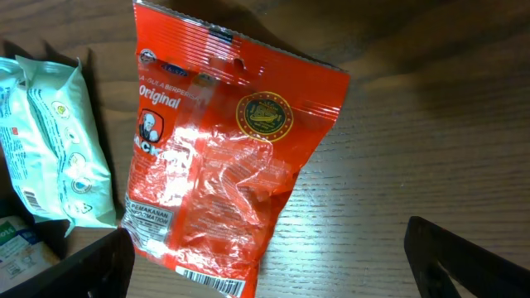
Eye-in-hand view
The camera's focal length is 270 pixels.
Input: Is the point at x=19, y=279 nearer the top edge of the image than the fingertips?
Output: no
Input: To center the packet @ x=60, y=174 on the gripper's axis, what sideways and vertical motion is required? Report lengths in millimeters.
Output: 145 left; 25 down
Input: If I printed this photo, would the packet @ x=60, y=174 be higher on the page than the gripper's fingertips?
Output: yes
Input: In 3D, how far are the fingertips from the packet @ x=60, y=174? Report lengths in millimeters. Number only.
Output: 173
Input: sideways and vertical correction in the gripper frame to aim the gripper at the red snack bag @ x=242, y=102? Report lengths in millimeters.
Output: 11 left; 36 up
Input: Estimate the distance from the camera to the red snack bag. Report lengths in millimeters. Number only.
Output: 136
